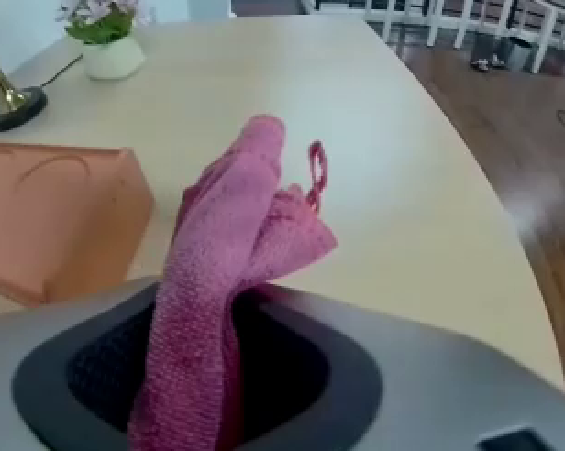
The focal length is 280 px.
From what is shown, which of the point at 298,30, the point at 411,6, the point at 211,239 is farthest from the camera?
the point at 411,6

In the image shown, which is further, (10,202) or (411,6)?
(411,6)

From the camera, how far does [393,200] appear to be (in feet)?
0.99

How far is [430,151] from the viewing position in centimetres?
34.6

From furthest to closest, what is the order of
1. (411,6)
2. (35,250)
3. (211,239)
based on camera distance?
(411,6)
(35,250)
(211,239)

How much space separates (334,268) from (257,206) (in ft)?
0.59

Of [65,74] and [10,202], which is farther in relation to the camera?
[65,74]

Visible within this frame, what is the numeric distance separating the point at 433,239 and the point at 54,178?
0.36 metres

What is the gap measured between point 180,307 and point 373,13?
377.0 centimetres

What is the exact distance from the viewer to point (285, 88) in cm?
41.7

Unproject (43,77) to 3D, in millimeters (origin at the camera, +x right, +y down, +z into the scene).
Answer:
(-557, -322, 427)

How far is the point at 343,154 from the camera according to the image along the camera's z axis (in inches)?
13.17

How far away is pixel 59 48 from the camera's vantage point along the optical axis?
1.731 feet

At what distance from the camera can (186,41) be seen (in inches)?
21.04

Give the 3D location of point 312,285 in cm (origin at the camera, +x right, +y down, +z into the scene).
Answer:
(2.6, 5.0, 24.6)

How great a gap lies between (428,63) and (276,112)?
2632mm

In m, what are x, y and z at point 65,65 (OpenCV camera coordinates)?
(-0.526, -0.373, 0.461)

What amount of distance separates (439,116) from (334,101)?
16.2 centimetres

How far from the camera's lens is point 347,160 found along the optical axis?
1.082 ft

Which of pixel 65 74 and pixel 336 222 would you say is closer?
pixel 336 222

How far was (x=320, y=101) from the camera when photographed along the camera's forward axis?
0.40 m

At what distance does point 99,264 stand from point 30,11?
91.4cm

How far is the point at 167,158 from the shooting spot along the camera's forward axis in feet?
1.03
